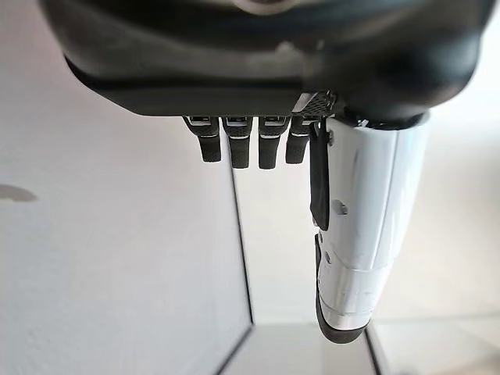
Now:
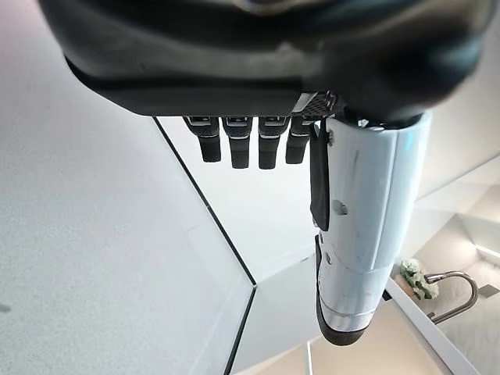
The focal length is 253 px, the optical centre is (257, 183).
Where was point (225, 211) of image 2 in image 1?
[254, 237]
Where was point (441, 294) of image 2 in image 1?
out of view
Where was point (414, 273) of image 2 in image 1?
out of view
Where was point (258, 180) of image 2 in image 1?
[298, 222]
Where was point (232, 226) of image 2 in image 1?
[254, 255]
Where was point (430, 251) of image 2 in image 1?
out of view
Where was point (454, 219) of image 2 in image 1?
out of view
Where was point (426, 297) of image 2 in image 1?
out of view
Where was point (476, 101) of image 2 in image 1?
out of view
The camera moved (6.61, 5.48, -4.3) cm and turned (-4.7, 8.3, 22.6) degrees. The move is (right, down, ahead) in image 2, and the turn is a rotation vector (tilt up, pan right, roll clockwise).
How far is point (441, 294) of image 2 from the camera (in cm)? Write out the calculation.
Same point in image 1: out of view, so can't triangulate
Depth ≈ 105.2 cm
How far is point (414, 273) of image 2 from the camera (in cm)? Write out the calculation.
Same point in image 1: out of view, so can't triangulate
Depth ≈ 108.4 cm
